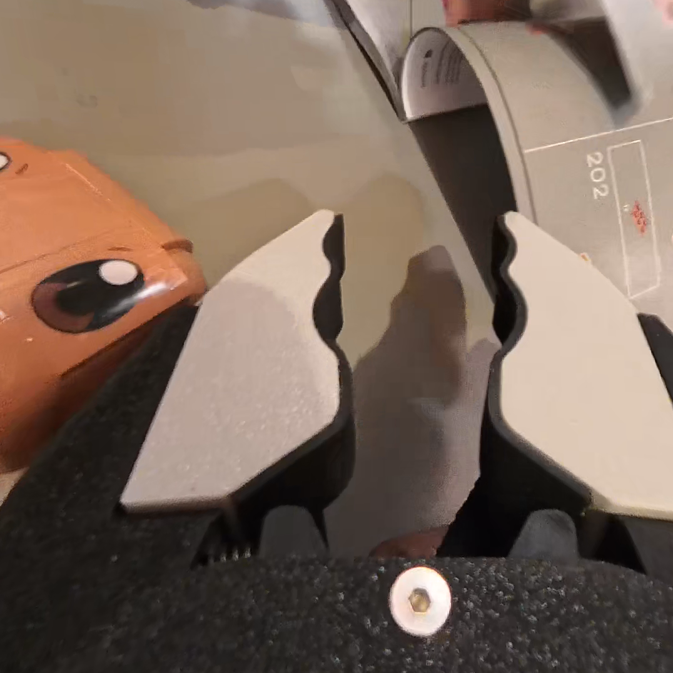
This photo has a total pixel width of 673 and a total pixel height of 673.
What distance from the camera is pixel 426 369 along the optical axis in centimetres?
16.5

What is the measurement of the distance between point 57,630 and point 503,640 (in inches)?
1.74

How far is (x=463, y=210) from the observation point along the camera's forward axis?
18.3 cm

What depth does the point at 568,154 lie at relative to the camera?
14.4 cm

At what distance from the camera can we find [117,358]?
0.11m

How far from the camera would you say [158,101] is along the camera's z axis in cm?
17.1

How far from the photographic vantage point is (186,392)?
0.08m

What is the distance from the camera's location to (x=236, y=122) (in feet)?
0.57

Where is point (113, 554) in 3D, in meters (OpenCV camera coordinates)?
(-0.024, 0.023, 0.067)

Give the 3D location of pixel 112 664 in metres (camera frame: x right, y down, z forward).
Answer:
(-0.019, 0.028, 0.055)

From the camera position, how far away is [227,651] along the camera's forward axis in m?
0.05

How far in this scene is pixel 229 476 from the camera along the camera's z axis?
0.236 feet

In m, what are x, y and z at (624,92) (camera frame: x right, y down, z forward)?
(0.101, -0.086, 0.150)
